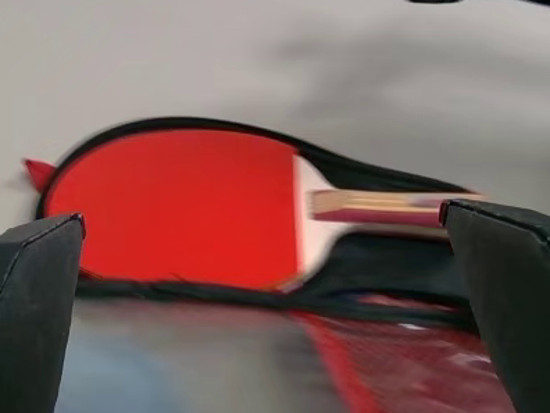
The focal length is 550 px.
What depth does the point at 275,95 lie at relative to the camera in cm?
41.9

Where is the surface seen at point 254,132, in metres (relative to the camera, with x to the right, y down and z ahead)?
(-0.013, -0.048, 0.356)

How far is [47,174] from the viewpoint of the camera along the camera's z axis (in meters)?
0.30

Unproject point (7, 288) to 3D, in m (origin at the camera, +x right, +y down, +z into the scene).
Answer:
(-0.034, 0.011, 0.067)

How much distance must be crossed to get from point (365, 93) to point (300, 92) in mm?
53

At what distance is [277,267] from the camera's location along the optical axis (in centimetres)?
27.4

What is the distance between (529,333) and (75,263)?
0.07 meters

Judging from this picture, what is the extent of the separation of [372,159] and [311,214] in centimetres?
8.7

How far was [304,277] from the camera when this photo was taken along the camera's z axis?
0.887 feet

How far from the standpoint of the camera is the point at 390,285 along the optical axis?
26.9 centimetres

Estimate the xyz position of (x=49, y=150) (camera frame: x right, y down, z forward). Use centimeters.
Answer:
(-13.9, -3.4, 32.6)

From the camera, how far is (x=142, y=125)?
346 mm

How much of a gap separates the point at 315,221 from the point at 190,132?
0.342ft

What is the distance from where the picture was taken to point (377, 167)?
1.132 feet

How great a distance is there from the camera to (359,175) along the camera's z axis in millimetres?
339

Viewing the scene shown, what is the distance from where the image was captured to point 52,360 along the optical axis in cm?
8.3

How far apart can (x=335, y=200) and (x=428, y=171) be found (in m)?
0.09

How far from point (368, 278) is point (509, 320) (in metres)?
0.18
